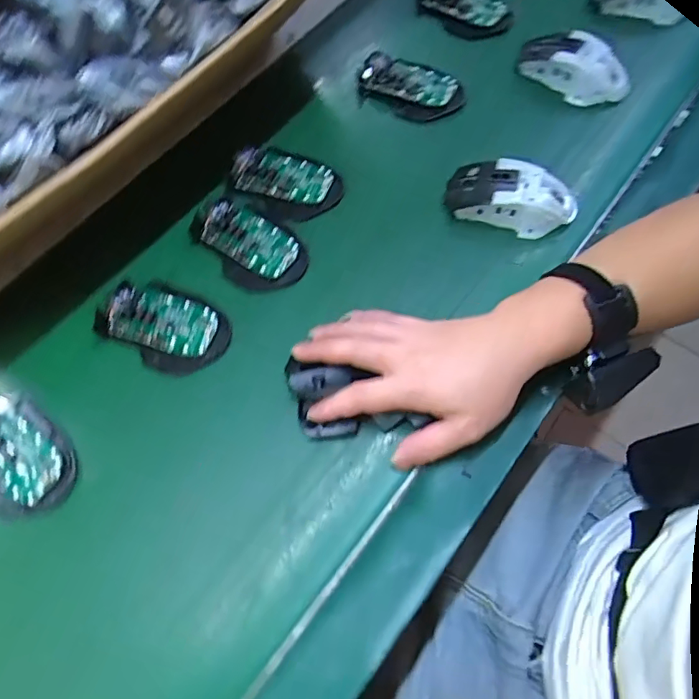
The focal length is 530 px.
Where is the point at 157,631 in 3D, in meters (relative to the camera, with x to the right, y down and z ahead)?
(-0.142, 0.209, 0.391)

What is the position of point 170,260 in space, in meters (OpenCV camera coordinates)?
(-0.163, -0.081, 0.479)

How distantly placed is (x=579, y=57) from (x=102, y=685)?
67.8 cm

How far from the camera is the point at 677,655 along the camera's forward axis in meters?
0.340

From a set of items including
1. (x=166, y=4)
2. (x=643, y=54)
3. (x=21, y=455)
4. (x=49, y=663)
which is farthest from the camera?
(x=643, y=54)

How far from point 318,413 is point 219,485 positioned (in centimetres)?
10.9

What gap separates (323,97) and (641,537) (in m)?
0.534

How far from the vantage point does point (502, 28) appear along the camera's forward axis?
1.966 feet

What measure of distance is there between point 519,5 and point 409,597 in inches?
24.30

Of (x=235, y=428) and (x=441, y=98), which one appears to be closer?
(x=235, y=428)

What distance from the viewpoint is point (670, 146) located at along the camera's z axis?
0.527 meters

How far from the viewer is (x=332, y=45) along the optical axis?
0.639 metres

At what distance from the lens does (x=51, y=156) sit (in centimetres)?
44.4

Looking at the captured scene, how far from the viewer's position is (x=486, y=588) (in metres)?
0.494

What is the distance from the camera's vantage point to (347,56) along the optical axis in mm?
651

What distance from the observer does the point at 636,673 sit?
35.6 centimetres

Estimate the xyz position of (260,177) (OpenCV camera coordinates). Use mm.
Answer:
(-87, -168, 517)

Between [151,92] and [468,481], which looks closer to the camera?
[468,481]

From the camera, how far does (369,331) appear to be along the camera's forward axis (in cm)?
41.3

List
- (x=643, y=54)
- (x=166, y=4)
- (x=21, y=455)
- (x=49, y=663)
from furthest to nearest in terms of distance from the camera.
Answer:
(x=643, y=54)
(x=166, y=4)
(x=21, y=455)
(x=49, y=663)

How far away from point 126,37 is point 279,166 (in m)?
0.167

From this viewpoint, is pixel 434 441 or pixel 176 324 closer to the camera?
pixel 434 441
